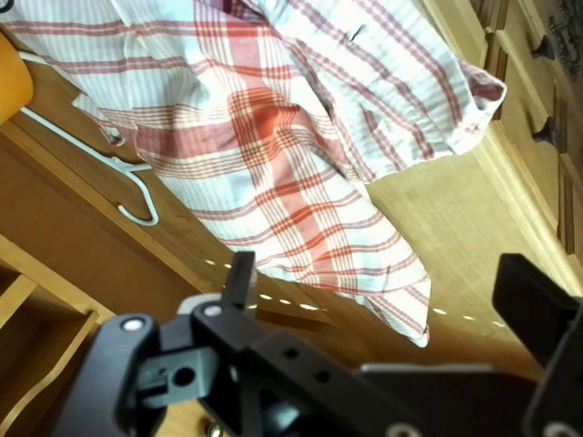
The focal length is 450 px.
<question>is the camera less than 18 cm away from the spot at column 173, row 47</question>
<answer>no</answer>
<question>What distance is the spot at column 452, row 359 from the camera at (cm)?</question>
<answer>59.4 cm</answer>
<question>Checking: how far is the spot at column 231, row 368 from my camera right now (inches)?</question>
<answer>3.9 in</answer>
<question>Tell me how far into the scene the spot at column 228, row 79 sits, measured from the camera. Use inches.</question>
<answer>12.8 in</answer>
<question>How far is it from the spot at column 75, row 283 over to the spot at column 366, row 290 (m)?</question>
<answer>0.387 m</answer>
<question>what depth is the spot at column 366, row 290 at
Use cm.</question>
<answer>44.3 cm</answer>
